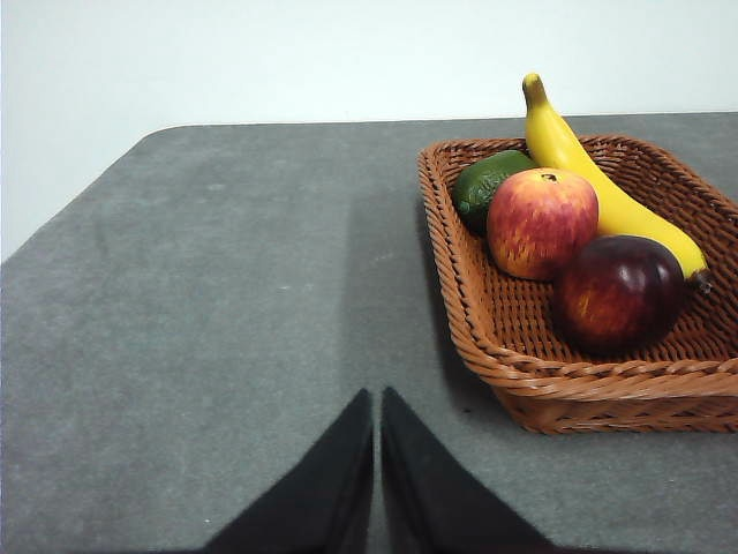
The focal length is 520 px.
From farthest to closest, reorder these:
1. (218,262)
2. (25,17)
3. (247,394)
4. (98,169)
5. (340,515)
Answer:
(98,169) → (25,17) → (218,262) → (247,394) → (340,515)

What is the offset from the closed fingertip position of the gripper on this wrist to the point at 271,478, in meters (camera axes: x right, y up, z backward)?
(-0.050, -0.062, -0.117)

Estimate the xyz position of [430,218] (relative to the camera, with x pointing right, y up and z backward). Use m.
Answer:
(0.033, 0.037, -0.331)

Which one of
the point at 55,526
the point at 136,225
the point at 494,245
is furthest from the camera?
the point at 136,225

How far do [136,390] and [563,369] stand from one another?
22.1 centimetres

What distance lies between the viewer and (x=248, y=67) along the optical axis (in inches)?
26.07

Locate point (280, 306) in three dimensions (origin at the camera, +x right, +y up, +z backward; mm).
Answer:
(-65, -19, -351)

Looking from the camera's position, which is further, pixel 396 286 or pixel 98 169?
pixel 98 169

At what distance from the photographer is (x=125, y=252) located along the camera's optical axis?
0.414m

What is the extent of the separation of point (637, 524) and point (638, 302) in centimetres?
10.1

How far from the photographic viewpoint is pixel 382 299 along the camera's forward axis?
0.356 meters

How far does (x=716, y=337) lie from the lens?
0.301 meters

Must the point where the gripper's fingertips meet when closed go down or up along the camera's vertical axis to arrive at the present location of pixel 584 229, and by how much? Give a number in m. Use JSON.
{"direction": "up", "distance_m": 0.060}

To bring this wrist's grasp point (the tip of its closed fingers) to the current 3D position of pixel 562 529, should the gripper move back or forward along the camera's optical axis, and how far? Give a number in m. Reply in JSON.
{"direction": "forward", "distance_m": 0.095}

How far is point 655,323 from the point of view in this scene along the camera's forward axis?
26.3 centimetres

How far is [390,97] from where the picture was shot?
2.253 ft

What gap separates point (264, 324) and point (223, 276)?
0.071 meters

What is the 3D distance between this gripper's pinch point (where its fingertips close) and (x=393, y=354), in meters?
0.187

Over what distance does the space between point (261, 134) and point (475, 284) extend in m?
0.449

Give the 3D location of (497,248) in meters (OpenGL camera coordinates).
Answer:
(0.079, 0.019, -0.347)

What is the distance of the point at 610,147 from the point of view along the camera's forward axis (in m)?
0.439

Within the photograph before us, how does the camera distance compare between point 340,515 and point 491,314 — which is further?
point 491,314

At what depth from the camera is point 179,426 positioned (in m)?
0.265

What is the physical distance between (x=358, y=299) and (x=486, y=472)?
0.496ft

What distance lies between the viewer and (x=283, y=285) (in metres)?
0.372

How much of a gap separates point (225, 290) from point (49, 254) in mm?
159

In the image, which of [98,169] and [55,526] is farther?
[98,169]
